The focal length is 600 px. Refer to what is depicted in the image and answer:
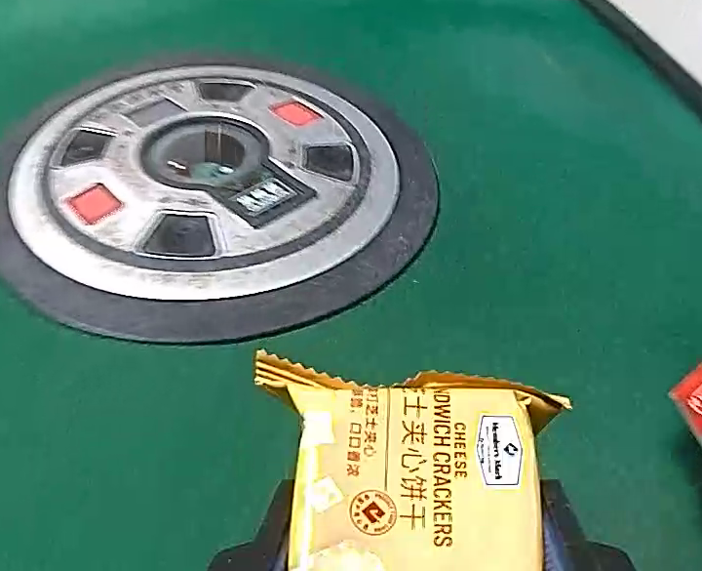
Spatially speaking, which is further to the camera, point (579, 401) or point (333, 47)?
point (333, 47)

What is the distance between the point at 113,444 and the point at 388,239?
13.9 cm

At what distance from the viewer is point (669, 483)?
0.187m

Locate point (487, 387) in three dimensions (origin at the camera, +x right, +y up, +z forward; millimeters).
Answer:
(26, -19, 111)

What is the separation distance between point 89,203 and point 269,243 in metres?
0.084

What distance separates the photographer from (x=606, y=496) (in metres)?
0.181

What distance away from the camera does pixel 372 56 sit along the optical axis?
1.268 feet

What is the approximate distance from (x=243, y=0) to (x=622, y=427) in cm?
40.6

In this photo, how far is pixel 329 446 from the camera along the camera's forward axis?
103mm

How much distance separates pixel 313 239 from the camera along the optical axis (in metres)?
0.246

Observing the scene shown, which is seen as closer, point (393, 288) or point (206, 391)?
point (206, 391)

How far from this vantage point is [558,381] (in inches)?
8.43

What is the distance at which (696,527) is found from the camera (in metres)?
0.175

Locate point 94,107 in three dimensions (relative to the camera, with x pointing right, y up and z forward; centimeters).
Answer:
(-14.0, 9.7, 29.5)

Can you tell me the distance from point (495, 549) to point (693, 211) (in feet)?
1.020

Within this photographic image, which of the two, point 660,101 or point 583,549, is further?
point 660,101

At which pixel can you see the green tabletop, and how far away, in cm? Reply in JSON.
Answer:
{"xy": [522, 152], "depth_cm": 32.9}

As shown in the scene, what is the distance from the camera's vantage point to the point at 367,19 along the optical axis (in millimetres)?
436
